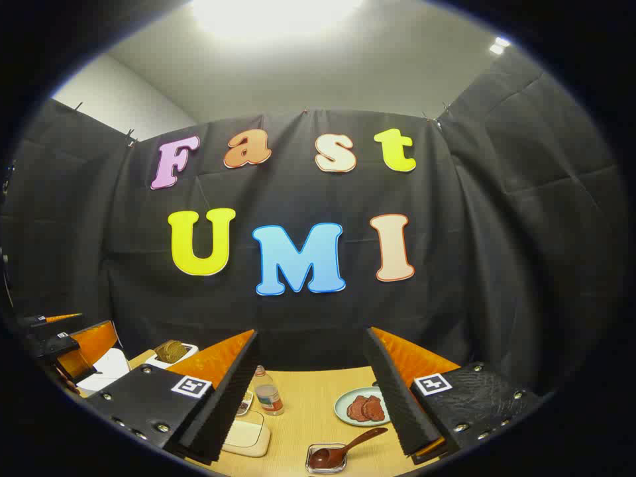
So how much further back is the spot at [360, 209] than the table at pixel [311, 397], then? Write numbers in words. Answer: Thirty-nine centimetres
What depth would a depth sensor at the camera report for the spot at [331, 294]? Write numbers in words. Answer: Eighty centimetres
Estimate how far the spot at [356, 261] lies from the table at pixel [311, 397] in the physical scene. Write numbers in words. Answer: Sixty centimetres
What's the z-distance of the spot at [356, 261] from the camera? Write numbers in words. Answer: Eighty-three centimetres
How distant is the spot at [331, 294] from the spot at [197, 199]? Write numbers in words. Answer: Seventy-three centimetres
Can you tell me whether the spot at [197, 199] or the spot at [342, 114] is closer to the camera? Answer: The spot at [197, 199]
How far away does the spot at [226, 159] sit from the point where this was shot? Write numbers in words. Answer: Eighty-seven centimetres
